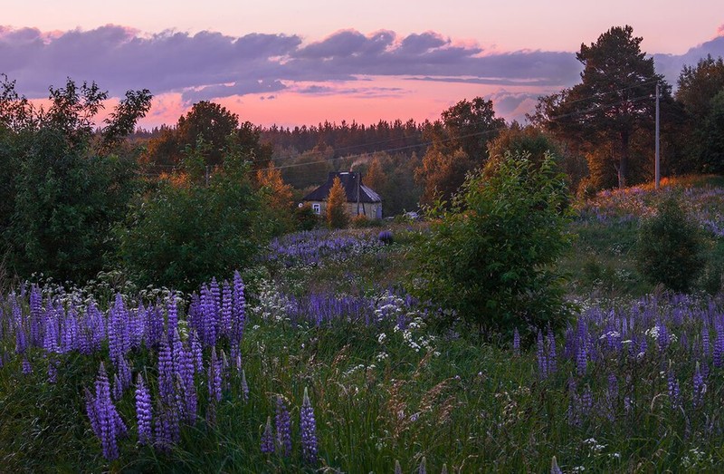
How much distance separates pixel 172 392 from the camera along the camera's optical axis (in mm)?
4750

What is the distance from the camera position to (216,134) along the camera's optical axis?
207 ft

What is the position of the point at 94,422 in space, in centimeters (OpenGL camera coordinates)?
(-157, -109, -448)

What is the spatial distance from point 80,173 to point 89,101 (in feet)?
18.4

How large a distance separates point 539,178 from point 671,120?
45.5 m

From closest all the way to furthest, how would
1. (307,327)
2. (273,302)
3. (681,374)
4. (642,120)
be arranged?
(681,374) < (307,327) < (273,302) < (642,120)

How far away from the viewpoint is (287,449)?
4.14m

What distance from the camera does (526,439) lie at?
452 centimetres

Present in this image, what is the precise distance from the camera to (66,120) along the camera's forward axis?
68.5 feet

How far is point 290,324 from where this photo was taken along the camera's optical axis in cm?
921

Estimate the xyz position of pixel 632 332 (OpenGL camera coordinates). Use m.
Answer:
(2.99, -1.05, -8.43)

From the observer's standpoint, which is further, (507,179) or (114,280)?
(114,280)

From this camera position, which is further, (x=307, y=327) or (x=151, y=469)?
(x=307, y=327)

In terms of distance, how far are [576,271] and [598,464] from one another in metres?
19.9

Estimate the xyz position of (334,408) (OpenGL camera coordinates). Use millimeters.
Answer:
(-176, -1088, -4844)

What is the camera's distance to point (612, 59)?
5453 centimetres

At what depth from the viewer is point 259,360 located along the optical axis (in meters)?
5.69

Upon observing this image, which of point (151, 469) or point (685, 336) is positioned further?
point (685, 336)

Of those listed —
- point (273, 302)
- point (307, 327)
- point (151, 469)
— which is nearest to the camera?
point (151, 469)

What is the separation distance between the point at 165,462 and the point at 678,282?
16685mm

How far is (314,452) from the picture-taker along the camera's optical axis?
4090 millimetres

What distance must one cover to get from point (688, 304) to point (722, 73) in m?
50.4

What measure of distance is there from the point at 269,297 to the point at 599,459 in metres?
6.35
